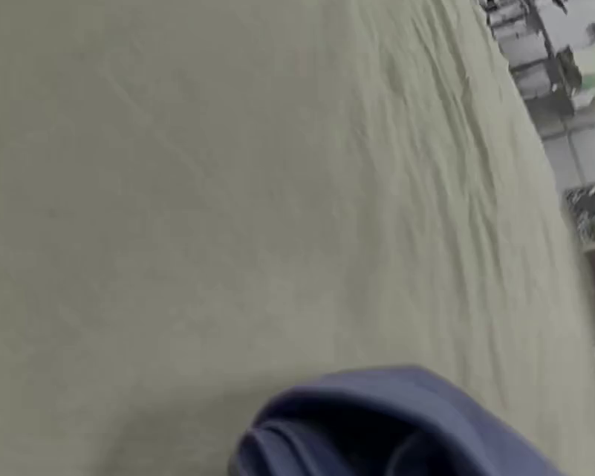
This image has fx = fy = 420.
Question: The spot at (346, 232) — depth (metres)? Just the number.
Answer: 0.188

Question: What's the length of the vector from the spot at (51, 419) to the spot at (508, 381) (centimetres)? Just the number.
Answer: 32.3

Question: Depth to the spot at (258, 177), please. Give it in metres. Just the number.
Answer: 0.155

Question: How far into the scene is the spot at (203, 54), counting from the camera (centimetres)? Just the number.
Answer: 15.1

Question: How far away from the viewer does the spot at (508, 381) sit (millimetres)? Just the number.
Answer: 295

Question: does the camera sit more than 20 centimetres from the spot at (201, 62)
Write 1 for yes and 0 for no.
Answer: 0

